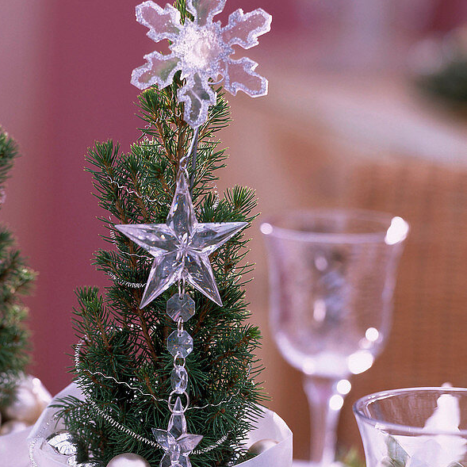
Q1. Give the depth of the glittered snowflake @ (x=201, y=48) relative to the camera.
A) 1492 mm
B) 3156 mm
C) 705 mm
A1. C) 705 mm

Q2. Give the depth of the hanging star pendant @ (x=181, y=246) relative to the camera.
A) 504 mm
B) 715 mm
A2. B) 715 mm

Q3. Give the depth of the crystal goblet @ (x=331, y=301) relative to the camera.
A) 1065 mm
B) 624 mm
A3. A) 1065 mm

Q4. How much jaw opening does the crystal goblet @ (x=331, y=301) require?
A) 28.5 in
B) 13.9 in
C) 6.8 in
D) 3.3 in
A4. D) 3.3 in

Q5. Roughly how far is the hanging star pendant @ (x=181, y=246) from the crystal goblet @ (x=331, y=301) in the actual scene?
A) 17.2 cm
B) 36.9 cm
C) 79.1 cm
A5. B) 36.9 cm

